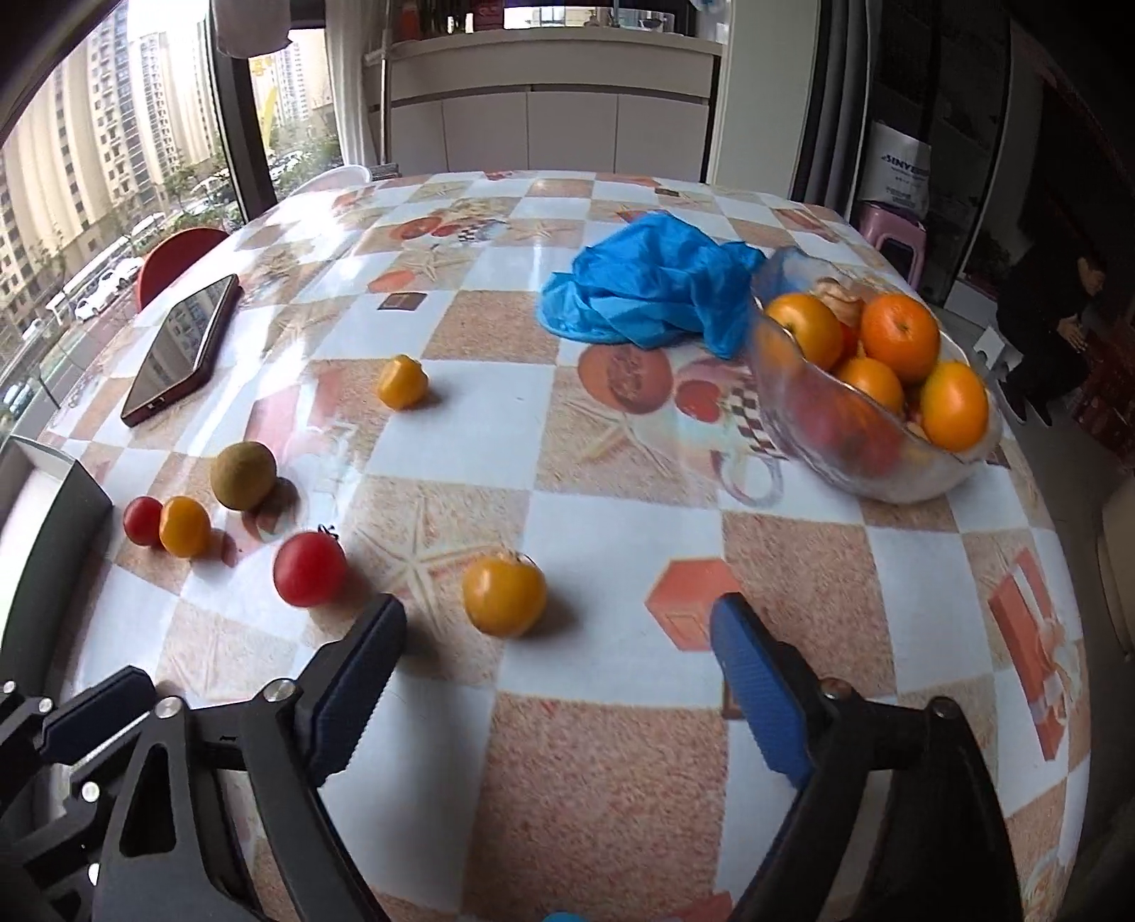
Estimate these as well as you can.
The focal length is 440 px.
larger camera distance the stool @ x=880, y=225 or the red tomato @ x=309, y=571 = stool
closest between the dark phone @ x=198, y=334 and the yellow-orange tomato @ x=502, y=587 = yellow-orange tomato
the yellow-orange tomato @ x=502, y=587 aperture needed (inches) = 0.8
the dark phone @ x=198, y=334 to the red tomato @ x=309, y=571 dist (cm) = 23.6
